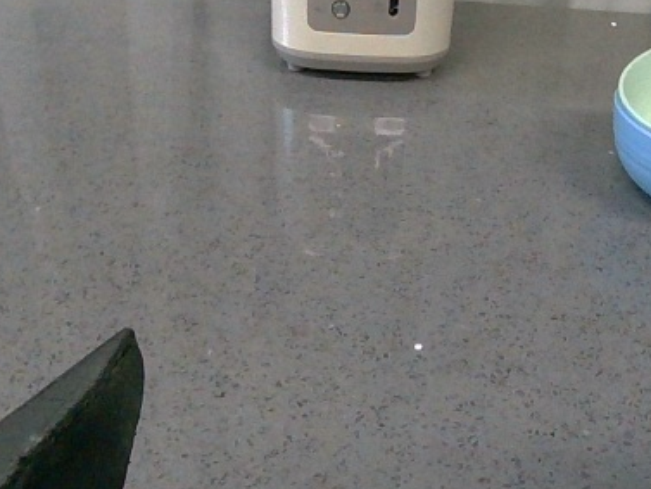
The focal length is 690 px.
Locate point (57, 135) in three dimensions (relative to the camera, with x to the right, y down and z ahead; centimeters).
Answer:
(-18.4, -7.5, 47.9)

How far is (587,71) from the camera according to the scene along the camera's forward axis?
60.1 centimetres

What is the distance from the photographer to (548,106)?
53.4cm

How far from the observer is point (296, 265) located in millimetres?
363

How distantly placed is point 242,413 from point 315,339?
5.2 cm

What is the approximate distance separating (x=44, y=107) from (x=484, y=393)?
1.286 feet

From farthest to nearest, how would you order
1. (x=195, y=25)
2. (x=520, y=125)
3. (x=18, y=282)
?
(x=195, y=25)
(x=520, y=125)
(x=18, y=282)

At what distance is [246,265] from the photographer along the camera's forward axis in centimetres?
36.2

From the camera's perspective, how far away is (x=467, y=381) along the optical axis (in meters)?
0.298

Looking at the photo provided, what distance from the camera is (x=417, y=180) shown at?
1.434ft

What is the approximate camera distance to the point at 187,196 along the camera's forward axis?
417 mm

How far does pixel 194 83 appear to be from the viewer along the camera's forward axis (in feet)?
1.836

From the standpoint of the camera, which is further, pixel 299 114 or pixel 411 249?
pixel 299 114

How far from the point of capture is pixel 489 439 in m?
0.272

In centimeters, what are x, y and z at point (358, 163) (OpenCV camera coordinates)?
(2.2, -5.4, 45.3)

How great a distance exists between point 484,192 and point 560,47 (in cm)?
31.1

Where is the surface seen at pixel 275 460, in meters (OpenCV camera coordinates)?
(-0.019, 0.081, 0.265)

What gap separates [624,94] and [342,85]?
0.236m

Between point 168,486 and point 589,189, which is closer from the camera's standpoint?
point 168,486

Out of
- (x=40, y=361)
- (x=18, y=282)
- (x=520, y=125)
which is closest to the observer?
(x=40, y=361)

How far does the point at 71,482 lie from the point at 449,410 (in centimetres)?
22.2

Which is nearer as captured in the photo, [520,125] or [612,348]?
[612,348]

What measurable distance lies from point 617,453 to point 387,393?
0.093 metres
